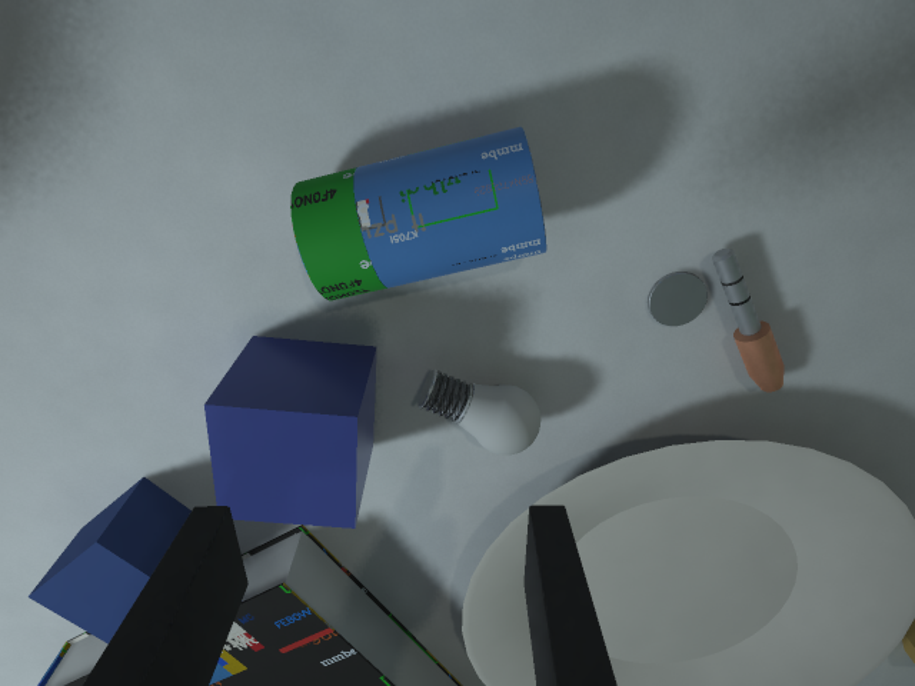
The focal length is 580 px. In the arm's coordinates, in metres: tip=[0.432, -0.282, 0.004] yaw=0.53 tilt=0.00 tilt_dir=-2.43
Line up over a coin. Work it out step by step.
Coin: pixel (676, 299)
Going straight down, the gripper lands at: (417, 321)
Error right in the image ≈ 0.083 m
Error up in the image ≈ 0.008 m
Image right, in the arm's axes = (cos(yaw), sin(yaw)) = (cos(0.53), sin(0.53)) = (0.863, 0.506)
Image up, in the arm's axes = (-sin(yaw), cos(yaw)) = (-0.506, 0.863)
Move = error right · image right + error up · image up = 0.083 · (0.863, 0.506) + 0.008 · (-0.506, 0.863) = (0.068, 0.049) m
New position = tip + move = (0.432, -0.282) + (0.068, 0.049) = (0.500, -0.233) m
Distance to move = √(0.068² + 0.049²) = 0.084 m
Lined up to begin with (within 0.02 m)? 0.084 ≥ 0.02, so no
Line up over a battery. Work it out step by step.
Battery: pixel (419, 216)
Going straight down, the gripper lands at: (417, 321)
Error right in the image ≈ 0.004 m
Error up in the image ≈ 0.044 m
Image right, in the arm's axes = (cos(yaw), sin(yaw)) = (cos(0.53), sin(0.53)) = (0.863, 0.506)
Image up, in the arm's axes = (-sin(yaw), cos(yaw)) = (-0.506, 0.863)
Move = error right · image right + error up · image up = 0.004 · (0.863, 0.506) + 0.044 · (-0.506, 0.863) = (-0.019, 0.040) m
New position = tip + move = (0.432, -0.282) + (-0.019, 0.040) = (0.413, -0.242) m
Distance to move = √((-0.019)² + 0.040²) = 0.044 m
Lined up to begin with (within 0.02 m)? 0.044 ≥ 0.02, so no
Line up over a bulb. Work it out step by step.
Bulb: pixel (485, 412)
Going straight down, the gripper lands at: (417, 321)
Error right in the image ≈ 0.021 m
Error up in the image ≈ -0.023 m
Image right, in the arm's axes = (cos(yaw), sin(yaw)) = (cos(0.53), sin(0.53)) = (0.863, 0.506)
Image up, in the arm's axes = (-sin(yaw), cos(yaw)) = (-0.506, 0.863)
Move = error right · image right + error up · image up = 0.021 · (0.863, 0.506) + (-0.023) · (-0.506, 0.863) = (0.030, -0.009) m
New position = tip + move = (0.432, -0.282) + (0.030, -0.009) = (0.462, -0.291) m
Distance to move = √(0.030² + (-0.009)²) = 0.031 m
Lined up to begin with (within 0.02 m)? 0.031 ≥ 0.02, so no
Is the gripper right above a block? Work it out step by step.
Block: pixel (293, 432)
Going straight down, the gripper lands at: (417, 321)
Error right in the image ≈ -0.032 m
Error up in the image ≈ -0.014 m
Image right, in the arm's axes = (cos(yaw), sin(yaw)) = (cos(0.53), sin(0.53)) = (0.863, 0.506)
Image up, in the arm's axes = (-sin(yaw), cos(yaw)) = (-0.506, 0.863)
Move = error right · image right + error up · image up = -0.032 · (0.863, 0.506) + (-0.014) · (-0.506, 0.863) = (-0.021, -0.028) m
New position = tip + move = (0.432, -0.282) + (-0.021, -0.028) = (0.411, -0.310) m
Distance to move = √((-0.021)² + (-0.028)²) = 0.035 m
Lined up (within 0.02 m)? 0.035 ≥ 0.02, so no
